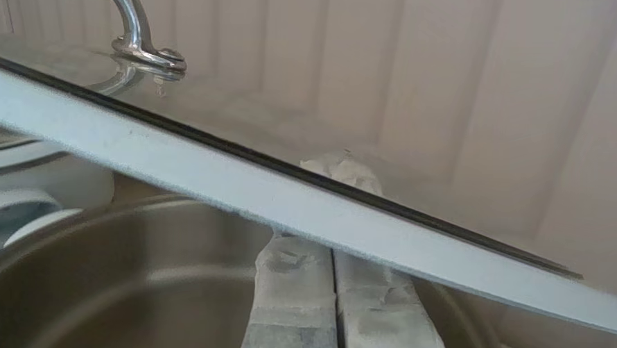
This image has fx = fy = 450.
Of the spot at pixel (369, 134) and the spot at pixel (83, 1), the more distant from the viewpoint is the spot at pixel (83, 1).
